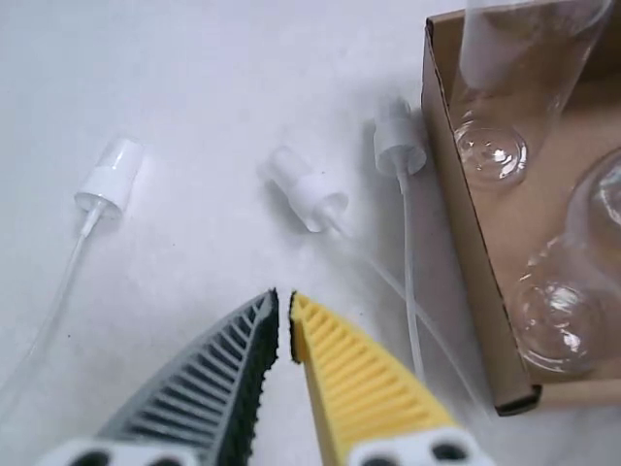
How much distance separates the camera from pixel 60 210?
0.239 meters

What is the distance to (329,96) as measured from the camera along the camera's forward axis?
24.5 centimetres

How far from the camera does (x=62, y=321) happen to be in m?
0.207

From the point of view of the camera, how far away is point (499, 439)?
0.511 ft

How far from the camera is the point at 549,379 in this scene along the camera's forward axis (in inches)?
6.27

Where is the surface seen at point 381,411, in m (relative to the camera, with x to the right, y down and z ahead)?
(0.014, 0.036, 0.088)

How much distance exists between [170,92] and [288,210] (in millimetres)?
119

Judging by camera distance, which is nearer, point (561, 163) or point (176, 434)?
point (176, 434)

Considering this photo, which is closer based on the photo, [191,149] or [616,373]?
[616,373]

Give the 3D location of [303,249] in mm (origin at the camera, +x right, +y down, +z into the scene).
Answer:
(-4, 7, 204)

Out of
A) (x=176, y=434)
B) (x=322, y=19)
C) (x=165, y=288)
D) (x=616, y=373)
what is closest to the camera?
(x=176, y=434)

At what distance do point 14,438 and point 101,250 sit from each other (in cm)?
8.9

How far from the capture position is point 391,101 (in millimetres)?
225

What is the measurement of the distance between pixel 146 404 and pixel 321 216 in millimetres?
123

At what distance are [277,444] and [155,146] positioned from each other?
0.171 meters

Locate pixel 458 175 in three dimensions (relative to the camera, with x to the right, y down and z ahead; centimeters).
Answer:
(5.4, -2.2, 16.0)

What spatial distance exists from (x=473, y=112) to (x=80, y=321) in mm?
199

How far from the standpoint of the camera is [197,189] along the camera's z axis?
0.230 metres

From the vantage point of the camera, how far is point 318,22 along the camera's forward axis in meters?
0.275

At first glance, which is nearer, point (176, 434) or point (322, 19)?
point (176, 434)

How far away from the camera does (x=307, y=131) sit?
23.6 centimetres

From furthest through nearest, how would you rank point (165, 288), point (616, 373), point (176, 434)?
point (165, 288) → point (616, 373) → point (176, 434)

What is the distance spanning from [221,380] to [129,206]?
0.540 ft
